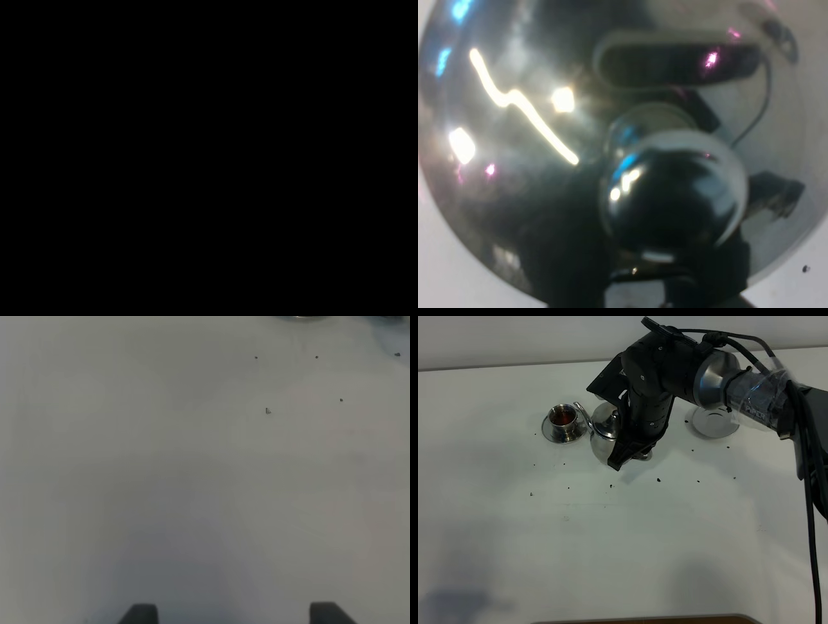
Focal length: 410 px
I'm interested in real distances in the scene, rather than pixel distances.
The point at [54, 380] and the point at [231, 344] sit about 18 centimeters from each other.
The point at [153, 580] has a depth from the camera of 32 centimeters.
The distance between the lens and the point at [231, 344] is 44 centimeters.
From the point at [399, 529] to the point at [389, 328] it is 24 centimeters.
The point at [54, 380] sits 42 centimeters from the camera.
